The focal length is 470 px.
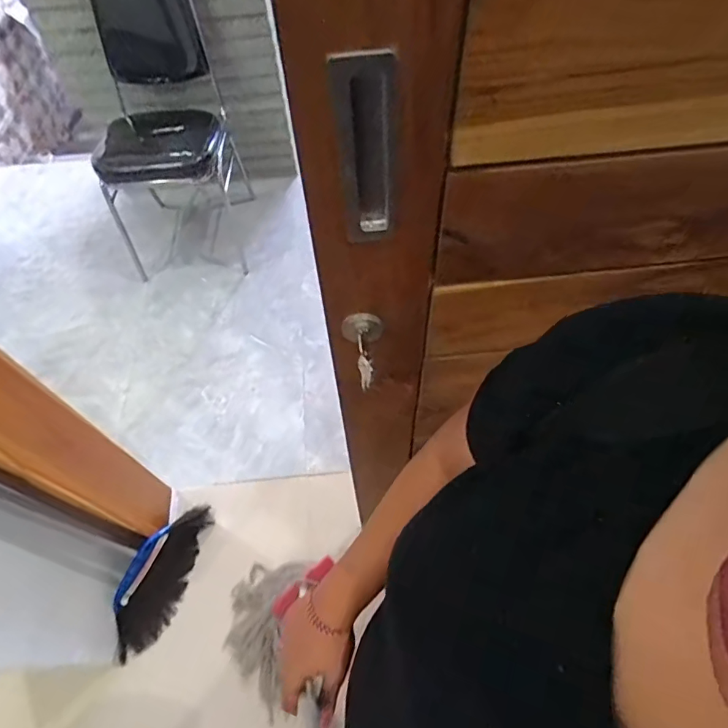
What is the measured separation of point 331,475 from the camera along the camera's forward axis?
4.356ft

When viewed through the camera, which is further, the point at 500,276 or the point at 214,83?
the point at 214,83

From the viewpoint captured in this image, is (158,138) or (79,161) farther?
(79,161)

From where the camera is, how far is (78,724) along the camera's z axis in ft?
3.419

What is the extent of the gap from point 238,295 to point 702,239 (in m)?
1.529

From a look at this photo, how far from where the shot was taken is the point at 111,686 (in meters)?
1.090

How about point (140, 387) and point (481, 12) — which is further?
point (140, 387)

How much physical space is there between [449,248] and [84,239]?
201.3cm

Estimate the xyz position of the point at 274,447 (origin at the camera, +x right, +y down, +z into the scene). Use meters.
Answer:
(-0.277, 0.260, 1.461)

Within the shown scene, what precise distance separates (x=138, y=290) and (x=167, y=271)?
0.416 feet

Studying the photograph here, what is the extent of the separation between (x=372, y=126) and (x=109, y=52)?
1732mm

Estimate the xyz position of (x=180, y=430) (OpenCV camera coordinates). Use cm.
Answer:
(-56.4, 20.4, 144.6)

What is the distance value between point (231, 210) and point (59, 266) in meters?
0.710

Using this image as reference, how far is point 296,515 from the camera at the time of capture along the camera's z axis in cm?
132.9

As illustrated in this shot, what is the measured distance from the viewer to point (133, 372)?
5.230 feet

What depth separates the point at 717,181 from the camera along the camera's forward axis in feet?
1.294

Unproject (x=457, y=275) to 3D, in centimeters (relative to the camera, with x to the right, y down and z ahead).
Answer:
(9.5, -9.0, 48.0)

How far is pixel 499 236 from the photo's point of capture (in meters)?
0.431

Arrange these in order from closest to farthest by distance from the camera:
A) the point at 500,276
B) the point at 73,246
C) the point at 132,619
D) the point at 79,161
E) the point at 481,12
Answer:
the point at 481,12 → the point at 500,276 → the point at 132,619 → the point at 73,246 → the point at 79,161

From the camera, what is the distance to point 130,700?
109.5 cm

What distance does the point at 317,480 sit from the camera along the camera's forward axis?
4.367 ft

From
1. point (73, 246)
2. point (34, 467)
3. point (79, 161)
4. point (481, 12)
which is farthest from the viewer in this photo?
point (79, 161)

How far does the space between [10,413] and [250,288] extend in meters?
1.061
